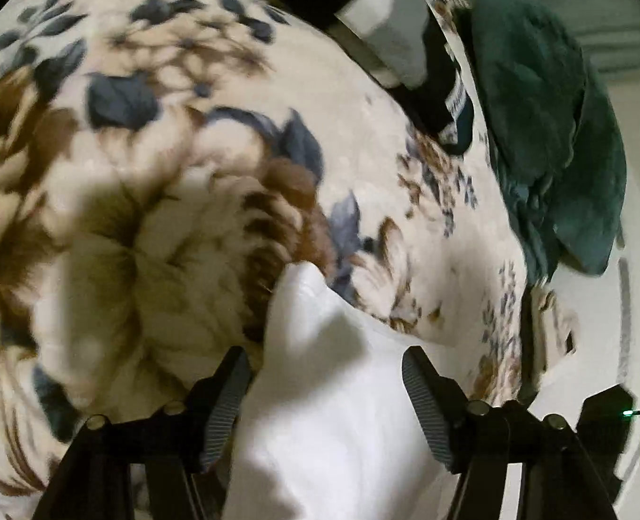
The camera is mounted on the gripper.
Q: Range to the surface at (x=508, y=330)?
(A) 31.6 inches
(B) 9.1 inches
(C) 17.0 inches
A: (C)
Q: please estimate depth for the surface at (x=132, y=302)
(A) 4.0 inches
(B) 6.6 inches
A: (A)
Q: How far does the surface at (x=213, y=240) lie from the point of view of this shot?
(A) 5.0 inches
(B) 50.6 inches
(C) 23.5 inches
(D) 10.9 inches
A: (A)
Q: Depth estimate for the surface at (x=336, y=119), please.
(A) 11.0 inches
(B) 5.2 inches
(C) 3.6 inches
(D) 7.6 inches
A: (D)
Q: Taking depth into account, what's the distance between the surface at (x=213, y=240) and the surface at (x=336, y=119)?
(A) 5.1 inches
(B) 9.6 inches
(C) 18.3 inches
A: (A)
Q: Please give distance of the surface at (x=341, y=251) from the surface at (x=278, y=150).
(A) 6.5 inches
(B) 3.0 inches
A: (B)
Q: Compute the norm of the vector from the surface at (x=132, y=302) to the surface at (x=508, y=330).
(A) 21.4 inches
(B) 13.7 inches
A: (A)
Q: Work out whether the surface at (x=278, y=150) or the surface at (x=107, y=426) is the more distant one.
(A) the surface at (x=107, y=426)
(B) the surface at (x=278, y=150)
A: (B)
